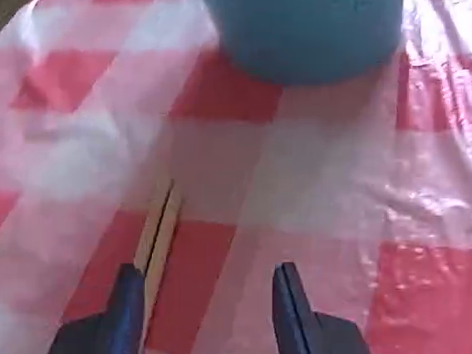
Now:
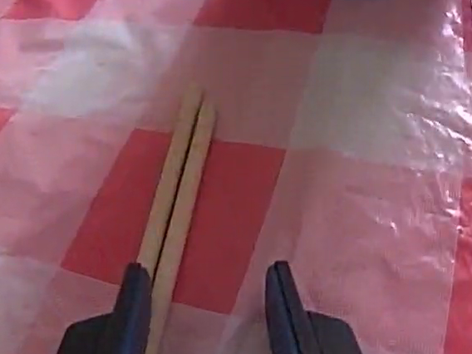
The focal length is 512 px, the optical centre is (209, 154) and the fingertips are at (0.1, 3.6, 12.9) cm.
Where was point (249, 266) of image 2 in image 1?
[202, 324]
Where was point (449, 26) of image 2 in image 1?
[385, 106]
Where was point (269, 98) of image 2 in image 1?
[226, 182]
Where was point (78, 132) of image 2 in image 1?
[72, 213]
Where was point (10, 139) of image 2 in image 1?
[17, 218]
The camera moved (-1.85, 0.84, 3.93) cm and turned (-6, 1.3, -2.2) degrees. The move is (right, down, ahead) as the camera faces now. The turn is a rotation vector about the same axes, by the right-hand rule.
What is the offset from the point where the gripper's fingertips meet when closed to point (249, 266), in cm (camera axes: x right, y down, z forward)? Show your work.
Match in image 1: (202, 324)
Lens distortion: small
Without the rotation = (202, 324) rotated by (6, -1.3, 2.2) degrees = (185, 266)
Parallax in x = 185 - 249 = -64 px
Pixels from centre = 185 - 209 = -24 px
Depth = (focal length * move right - pixels from centre * move ahead) / parallax = (512 * (-1.85) - (-24) * 3.93) / (-64) = (-947.2 - (-94.32)) / (-64) = -852.88 / (-64) = 13.3 cm
Right of the camera = (x - centre x) * depth / focal length = (249 - 209) * 13.3 / 512 = 1.0 cm
Down from the camera = (y - centre y) * depth / focal length = (266 - 154) * 13.3 / 512 = 2.9 cm
From the fingertips = (right, down, depth) - fingertips = (1.0, 2.9, 13.3) - (0.1, 3.6, 12.9) = (0.9, -0.7, 0.4) cm
Would closing now pinch that exact spot? maybe
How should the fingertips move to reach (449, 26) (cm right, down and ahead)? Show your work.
Match in image 1: (385, 106)
Lens distortion: too large to triangulate
Estimated depth ≈ 18.0 cm
Right of the camera ≈ 9.4 cm
Down from the camera ≈ -5.0 cm
From the fingertips = (right, down, depth) - fingertips = (9.4, -5.0, 18.0) - (0.1, 3.6, 12.9) = (9.3, -8.6, 5.1) cm
Would closing now pinch that exact spot? no
